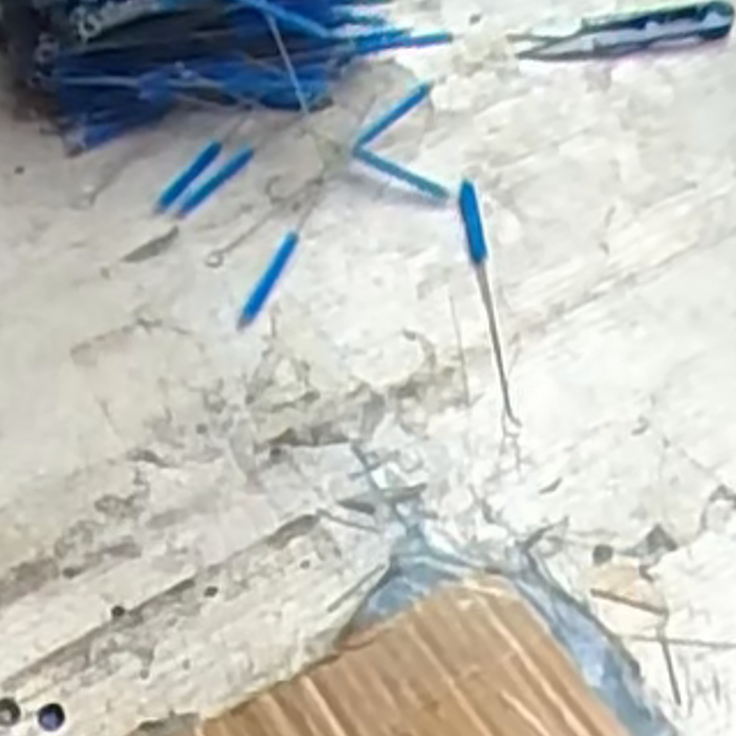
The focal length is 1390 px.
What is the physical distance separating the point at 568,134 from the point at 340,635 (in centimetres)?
27.2

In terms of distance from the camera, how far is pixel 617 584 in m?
0.477

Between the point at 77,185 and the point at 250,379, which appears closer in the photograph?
the point at 250,379

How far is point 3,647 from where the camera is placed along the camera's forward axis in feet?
1.466

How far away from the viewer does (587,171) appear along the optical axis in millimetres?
608

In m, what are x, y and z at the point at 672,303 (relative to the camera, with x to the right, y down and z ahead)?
(0.120, -0.026, 0.563)

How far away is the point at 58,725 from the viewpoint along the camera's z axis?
0.432 m

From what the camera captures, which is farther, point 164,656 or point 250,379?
point 250,379

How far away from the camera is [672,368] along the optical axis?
0.540 m

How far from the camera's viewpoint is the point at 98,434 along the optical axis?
0.502 m

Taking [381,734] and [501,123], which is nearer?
[381,734]

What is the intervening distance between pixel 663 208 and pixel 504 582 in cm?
20.4

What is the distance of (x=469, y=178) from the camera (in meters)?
0.596

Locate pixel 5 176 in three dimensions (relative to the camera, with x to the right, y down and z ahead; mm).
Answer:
(-154, -81, 581)

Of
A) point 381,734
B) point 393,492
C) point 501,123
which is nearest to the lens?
point 381,734

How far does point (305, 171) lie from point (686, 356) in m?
0.173

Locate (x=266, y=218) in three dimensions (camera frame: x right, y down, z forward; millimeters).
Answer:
(-42, -62, 573)

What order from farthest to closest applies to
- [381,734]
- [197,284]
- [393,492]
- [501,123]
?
[501,123] > [197,284] > [393,492] > [381,734]

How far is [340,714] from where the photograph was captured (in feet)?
1.430

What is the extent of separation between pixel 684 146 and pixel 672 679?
257 millimetres

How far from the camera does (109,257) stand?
557 mm

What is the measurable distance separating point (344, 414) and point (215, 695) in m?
0.121

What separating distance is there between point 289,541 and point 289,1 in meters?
0.233
